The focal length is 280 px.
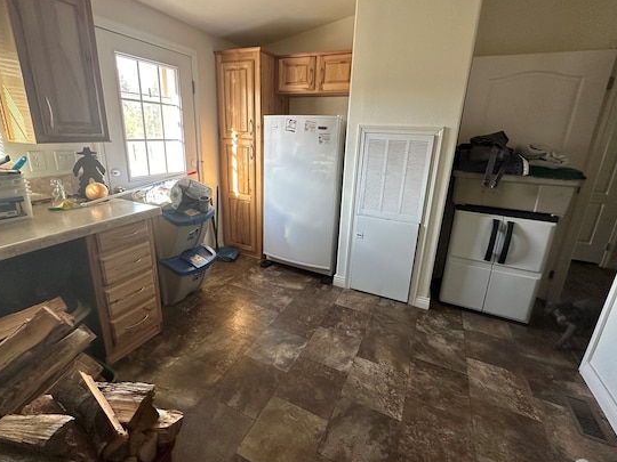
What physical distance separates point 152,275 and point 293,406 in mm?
1148

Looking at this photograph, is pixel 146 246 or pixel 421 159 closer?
pixel 146 246

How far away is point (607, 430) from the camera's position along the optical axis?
1.54 meters

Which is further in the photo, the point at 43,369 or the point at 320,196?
the point at 320,196

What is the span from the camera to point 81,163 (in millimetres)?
1855

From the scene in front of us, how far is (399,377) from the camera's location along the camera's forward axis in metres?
1.78

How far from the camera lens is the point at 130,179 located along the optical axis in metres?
2.26

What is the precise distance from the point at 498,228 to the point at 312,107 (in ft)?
7.04

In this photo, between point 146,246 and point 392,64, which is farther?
point 392,64

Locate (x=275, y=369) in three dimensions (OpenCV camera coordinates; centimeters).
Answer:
(-20, 83, 176)

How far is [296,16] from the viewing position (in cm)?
255

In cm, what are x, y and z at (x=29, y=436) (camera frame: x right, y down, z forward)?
(-72, 52, 73)

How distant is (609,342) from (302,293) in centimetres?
194

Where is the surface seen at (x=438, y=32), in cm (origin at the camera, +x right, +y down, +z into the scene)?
(88, -135, 189)

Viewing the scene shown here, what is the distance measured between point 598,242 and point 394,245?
8.93ft

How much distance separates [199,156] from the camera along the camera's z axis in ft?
9.25

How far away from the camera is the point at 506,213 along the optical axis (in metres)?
2.14

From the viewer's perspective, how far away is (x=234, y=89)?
9.03ft

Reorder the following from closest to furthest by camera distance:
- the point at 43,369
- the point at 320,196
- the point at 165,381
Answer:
the point at 43,369 → the point at 165,381 → the point at 320,196

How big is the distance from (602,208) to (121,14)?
494 centimetres

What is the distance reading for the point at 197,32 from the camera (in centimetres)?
255

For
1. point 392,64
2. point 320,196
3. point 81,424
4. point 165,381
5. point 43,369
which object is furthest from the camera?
point 320,196

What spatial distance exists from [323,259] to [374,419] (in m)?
1.43
